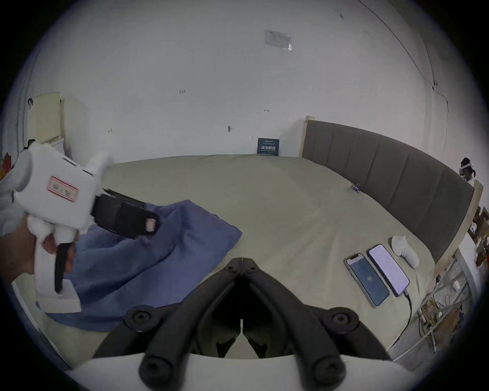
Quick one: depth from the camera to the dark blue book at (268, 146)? 106.8 centimeters.
